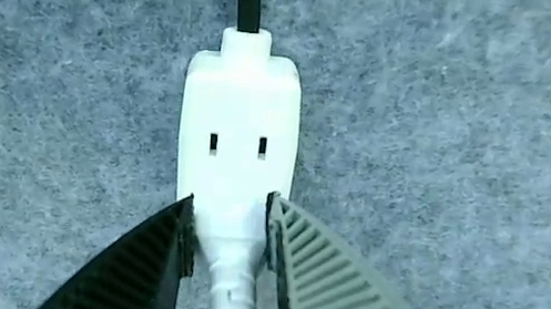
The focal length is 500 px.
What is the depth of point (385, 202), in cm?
14.2
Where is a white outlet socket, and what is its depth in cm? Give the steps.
Location: (241, 114)
Endpoints: (178, 174), (292, 181)
Apparent size = sqrt((292 - 178)^2 + (181 - 174)^2) = 114 px
True size ≈ 3.0 cm
Distance = focal length * true size / apparent size = 500 * 3.0 / 114 = 13.2 cm
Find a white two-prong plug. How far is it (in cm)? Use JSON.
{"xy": [232, 265], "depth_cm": 12.3}
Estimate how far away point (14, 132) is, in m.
0.138
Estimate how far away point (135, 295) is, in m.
0.097
